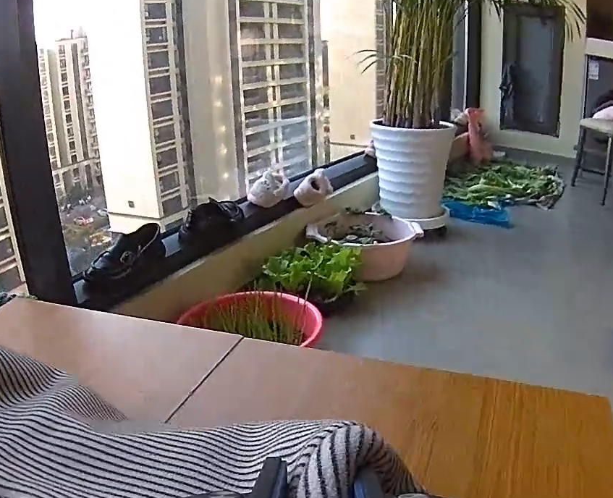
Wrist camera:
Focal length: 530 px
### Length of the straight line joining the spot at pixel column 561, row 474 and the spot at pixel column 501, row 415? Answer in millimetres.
58 mm

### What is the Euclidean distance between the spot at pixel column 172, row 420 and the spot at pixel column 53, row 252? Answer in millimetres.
872 mm

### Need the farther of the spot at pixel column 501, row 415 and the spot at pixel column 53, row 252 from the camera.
the spot at pixel column 53, row 252

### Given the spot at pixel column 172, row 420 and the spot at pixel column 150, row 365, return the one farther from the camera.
the spot at pixel column 150, row 365

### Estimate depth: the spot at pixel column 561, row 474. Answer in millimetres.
247 mm

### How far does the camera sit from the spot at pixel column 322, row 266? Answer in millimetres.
1489 mm

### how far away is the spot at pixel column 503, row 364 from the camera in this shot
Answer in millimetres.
1261 mm

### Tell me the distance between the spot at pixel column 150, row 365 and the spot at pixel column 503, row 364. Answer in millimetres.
1099 mm

